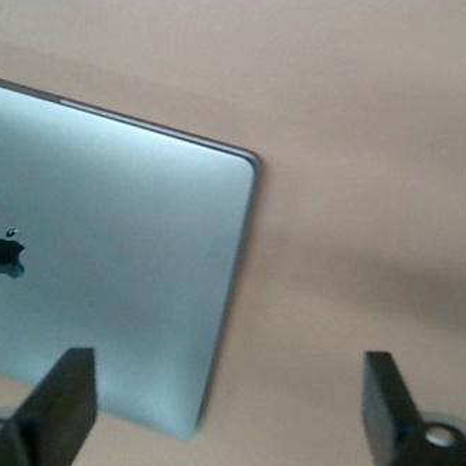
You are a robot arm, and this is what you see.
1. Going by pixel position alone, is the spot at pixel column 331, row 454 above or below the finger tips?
below
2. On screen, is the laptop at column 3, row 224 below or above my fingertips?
above
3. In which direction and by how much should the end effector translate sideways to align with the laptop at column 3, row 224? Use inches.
left: 6.4
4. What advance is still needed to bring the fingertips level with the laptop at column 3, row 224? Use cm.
19.6
